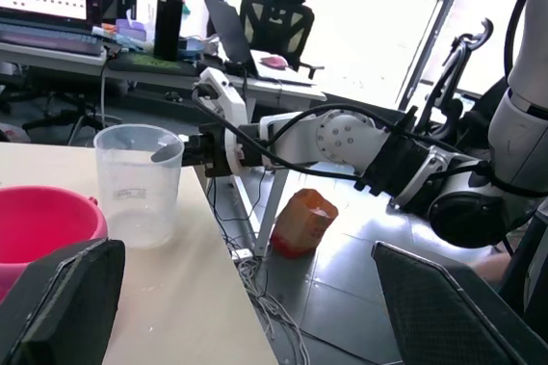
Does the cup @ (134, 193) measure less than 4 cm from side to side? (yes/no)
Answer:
No.
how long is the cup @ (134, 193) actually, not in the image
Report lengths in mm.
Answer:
Estimated 133 mm.
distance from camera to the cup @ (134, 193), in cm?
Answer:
I'd estimate 38.3 cm.
